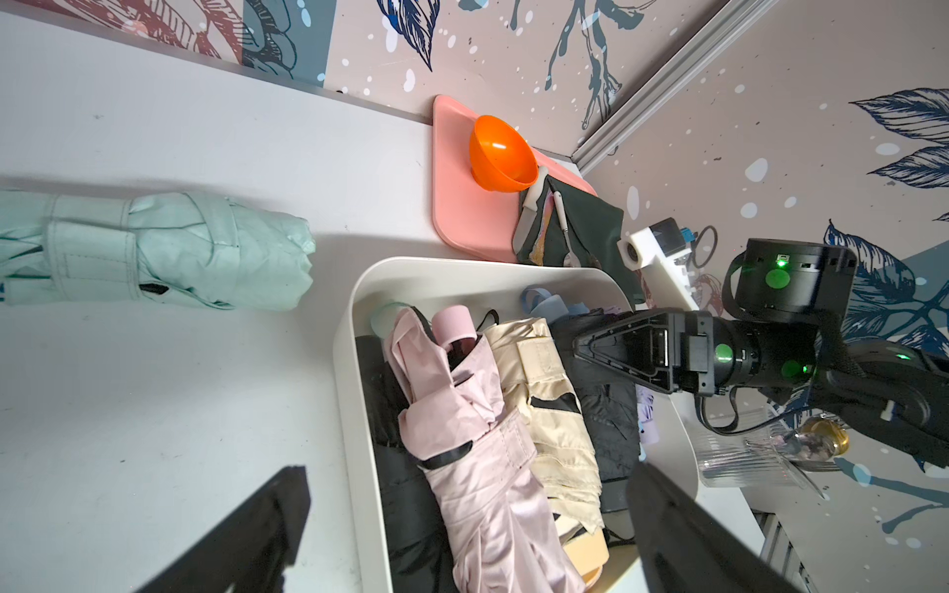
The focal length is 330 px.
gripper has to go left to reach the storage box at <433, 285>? yes
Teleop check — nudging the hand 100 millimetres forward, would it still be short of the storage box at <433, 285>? yes
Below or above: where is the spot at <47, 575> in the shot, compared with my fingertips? below
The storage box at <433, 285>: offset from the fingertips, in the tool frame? left by 33 millimetres, down by 51 millimetres, forward by 221 millimetres
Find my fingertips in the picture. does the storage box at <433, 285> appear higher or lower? higher
